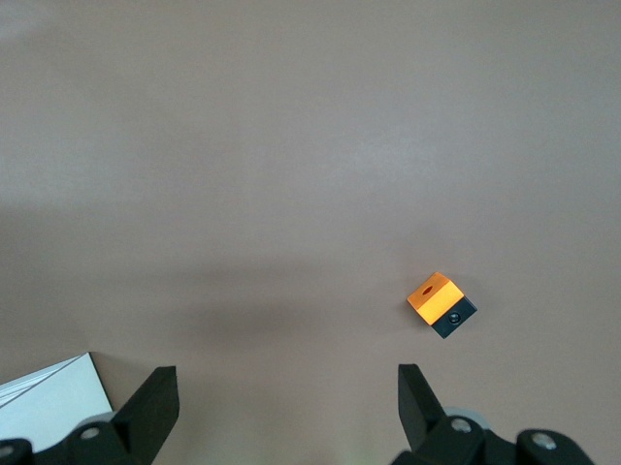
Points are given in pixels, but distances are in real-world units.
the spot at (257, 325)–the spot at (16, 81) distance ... 59.2 centimetres
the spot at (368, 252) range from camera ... 64.7 centimetres
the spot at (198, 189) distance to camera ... 64.8 centimetres
